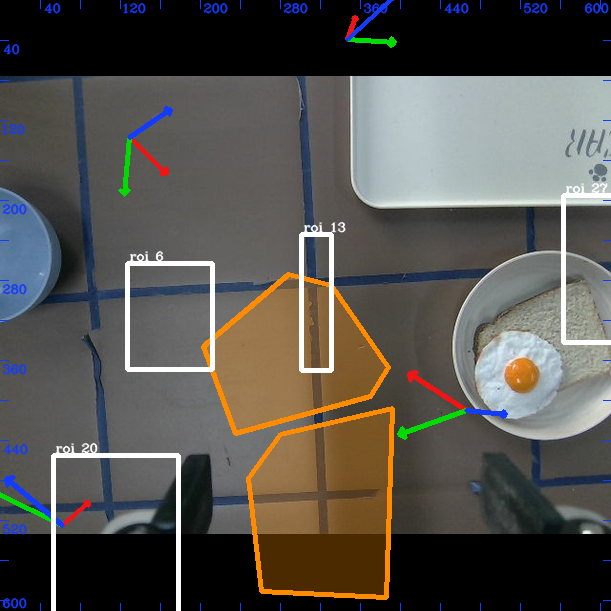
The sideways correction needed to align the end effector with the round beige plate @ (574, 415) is 27.4 centimeters to the right.
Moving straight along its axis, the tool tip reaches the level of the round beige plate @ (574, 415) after 31.2 centimeters.
